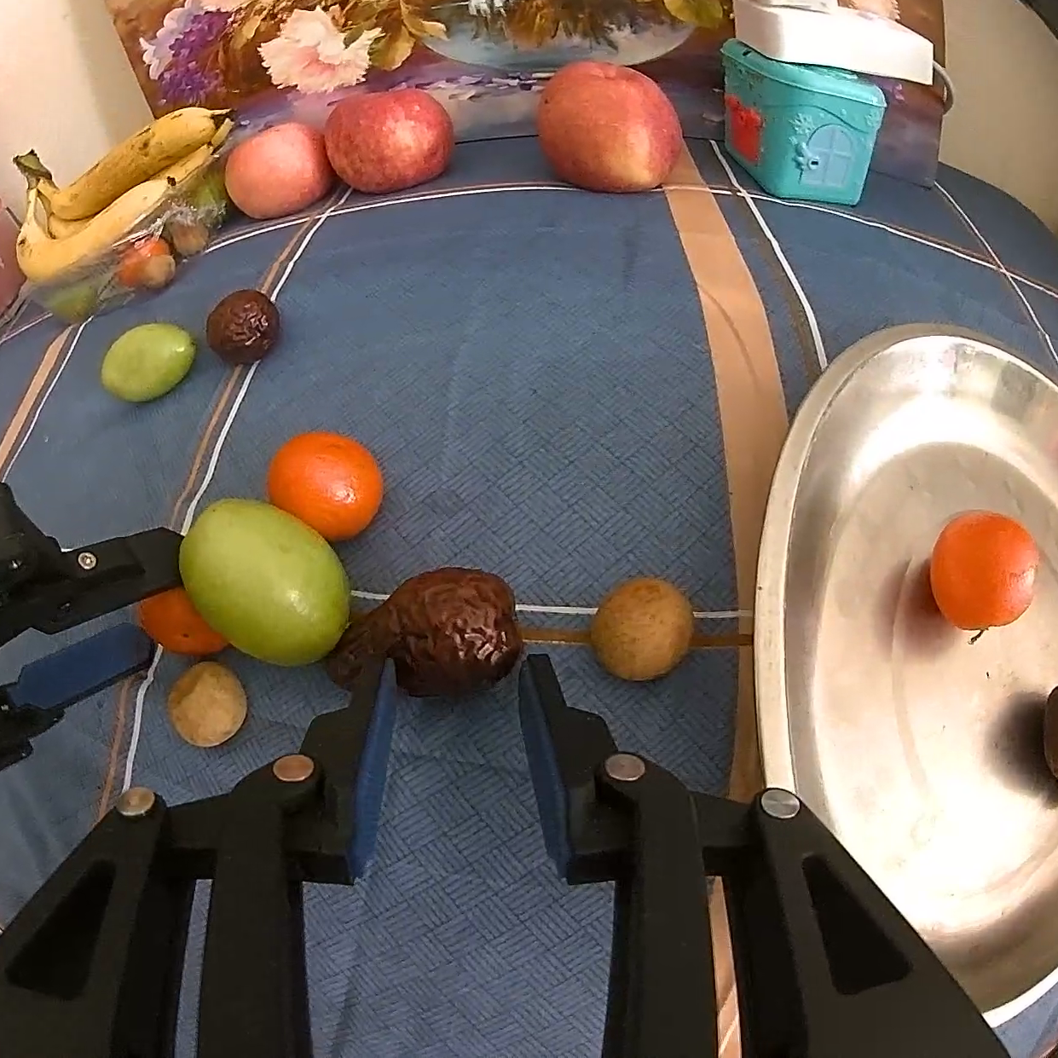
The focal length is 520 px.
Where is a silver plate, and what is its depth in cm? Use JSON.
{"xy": [864, 721], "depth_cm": 10.4}
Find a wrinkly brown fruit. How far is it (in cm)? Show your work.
Position in the image: (447, 628)
Endpoints: (424, 573), (424, 696)
Apparent size = 696 - 573 = 123 px
True size ≈ 2.9 cm
Depth = focal length × true size / apparent size = 520 × 2.9 / 123 = 12.3 cm
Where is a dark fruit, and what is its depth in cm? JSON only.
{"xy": [243, 325], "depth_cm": 20.1}
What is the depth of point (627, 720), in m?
0.125
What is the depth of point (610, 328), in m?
0.174
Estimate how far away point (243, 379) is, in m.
0.214
